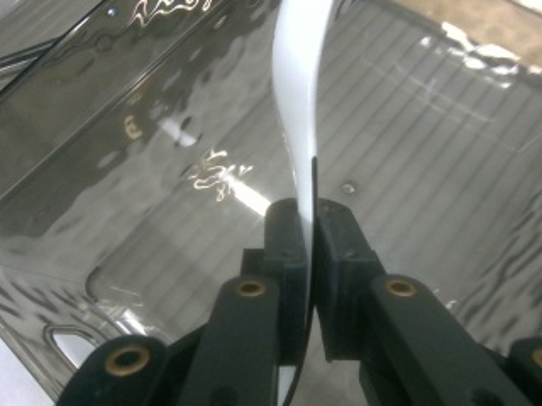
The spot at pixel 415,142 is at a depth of 20.1 centimeters.
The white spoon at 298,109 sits 8.1 centimeters from the camera.
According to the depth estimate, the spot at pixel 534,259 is 13.3 centimeters from the camera.
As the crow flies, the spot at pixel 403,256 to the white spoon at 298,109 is 12.5 centimeters.
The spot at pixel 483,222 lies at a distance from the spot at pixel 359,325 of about 14.0 centimeters.
